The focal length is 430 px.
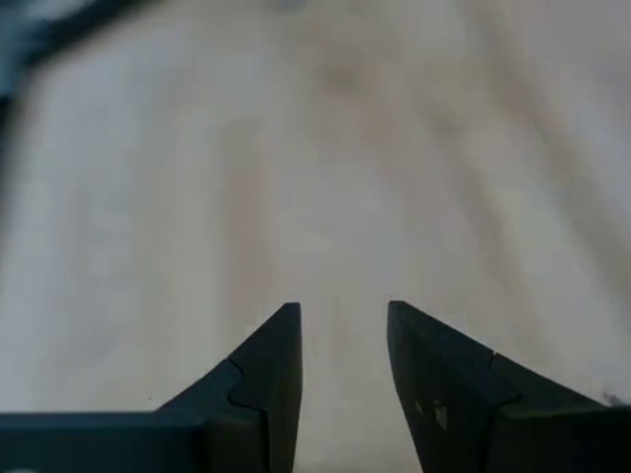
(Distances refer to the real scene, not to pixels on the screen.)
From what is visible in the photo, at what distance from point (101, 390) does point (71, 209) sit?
19.2 cm

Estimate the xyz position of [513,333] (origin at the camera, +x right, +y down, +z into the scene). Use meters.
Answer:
(0.106, 0.052, 0.231)

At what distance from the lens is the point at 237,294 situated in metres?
0.303

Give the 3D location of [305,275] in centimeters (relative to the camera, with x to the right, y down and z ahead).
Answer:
(-0.7, 2.6, 29.0)

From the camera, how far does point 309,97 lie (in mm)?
356

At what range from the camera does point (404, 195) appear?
0.288 m

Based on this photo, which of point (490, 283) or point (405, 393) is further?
point (490, 283)

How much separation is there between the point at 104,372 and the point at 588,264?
331 mm

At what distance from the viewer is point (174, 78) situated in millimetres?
438

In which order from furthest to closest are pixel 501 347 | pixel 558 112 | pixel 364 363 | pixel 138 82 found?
pixel 138 82 > pixel 558 112 > pixel 364 363 > pixel 501 347

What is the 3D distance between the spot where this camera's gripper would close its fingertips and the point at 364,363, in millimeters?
154

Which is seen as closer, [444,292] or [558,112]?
[444,292]

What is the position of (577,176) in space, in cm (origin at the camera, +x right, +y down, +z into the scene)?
(15.3, -3.5, 25.2)

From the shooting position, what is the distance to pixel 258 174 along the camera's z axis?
1.121 ft

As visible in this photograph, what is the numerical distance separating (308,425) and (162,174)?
25.4 centimetres

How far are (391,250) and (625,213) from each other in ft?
0.422

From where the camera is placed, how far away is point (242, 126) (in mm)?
370

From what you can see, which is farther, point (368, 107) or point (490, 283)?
point (368, 107)

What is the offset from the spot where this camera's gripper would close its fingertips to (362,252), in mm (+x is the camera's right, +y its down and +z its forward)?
(24, -9, 172)

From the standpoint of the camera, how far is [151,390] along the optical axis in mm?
295

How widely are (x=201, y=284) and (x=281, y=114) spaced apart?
0.156 m

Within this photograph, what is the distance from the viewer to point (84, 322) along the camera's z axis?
345mm

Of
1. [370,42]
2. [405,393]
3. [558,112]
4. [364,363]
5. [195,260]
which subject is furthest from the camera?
[370,42]

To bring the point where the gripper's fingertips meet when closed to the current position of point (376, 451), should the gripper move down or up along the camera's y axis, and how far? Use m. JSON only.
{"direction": "down", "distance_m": 0.097}

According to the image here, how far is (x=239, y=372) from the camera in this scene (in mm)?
68

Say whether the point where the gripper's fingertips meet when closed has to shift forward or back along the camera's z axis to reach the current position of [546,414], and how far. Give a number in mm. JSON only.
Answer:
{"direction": "back", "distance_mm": 58}
